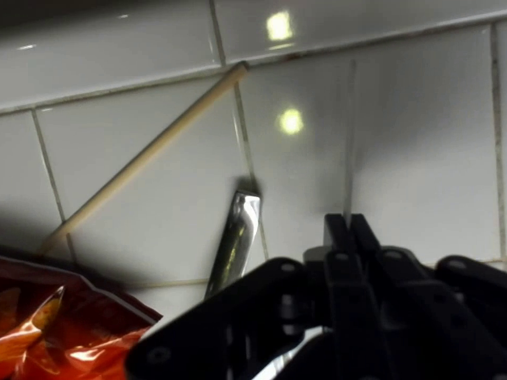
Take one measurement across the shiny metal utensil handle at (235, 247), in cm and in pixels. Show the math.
True size ~ 1.5 cm
Edges: (220, 243), (248, 251)
Size in the image = sqrt((248 - 220)**2 + (251 - 243)**2) = 29 px
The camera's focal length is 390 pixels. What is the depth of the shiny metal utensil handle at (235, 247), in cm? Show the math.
Distance = focal length * true size / size in the image = 390 * 1.5 / 29 = 20.2 cm
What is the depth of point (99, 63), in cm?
19.0
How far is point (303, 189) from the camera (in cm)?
18.8
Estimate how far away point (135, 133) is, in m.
0.197
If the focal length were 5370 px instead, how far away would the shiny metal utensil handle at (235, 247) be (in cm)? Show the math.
Distance = focal length * true size / size in the image = 5370 * 1.5 / 29 = 277.8 cm
